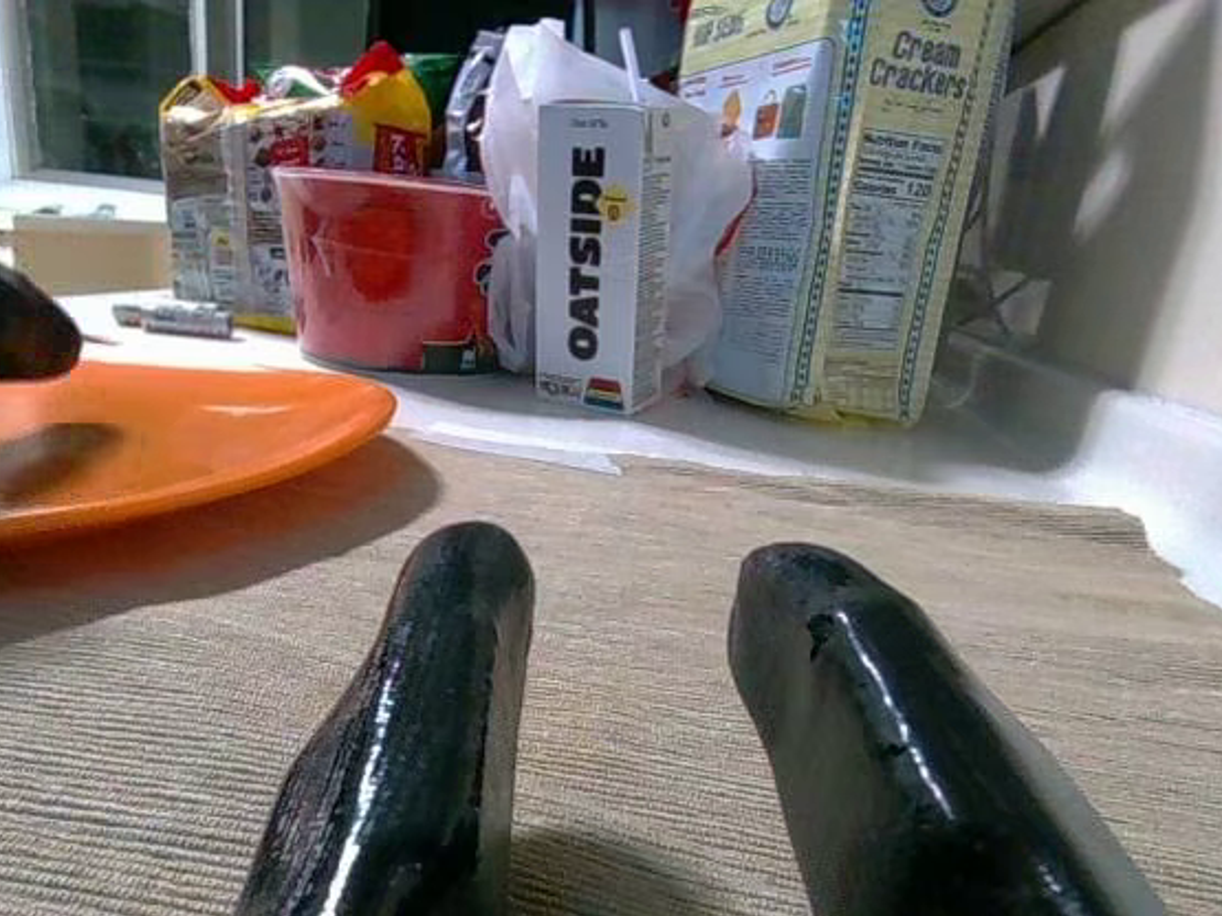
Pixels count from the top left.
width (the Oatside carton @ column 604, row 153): 52 mm
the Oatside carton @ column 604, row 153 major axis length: 114 mm
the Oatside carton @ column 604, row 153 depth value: 335 mm
